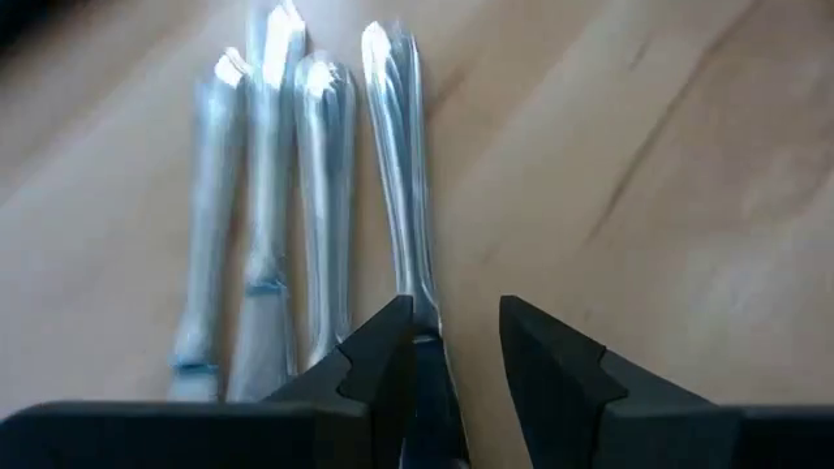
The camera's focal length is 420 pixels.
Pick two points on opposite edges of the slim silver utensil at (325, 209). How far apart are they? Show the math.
Real size ≈ 1.4 cm
Opposite edges: (304, 209), (351, 209)
Size in pixels = 351 - 304 = 47 px
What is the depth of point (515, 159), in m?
0.131
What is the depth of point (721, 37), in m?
0.139
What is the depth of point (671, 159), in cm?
12.6
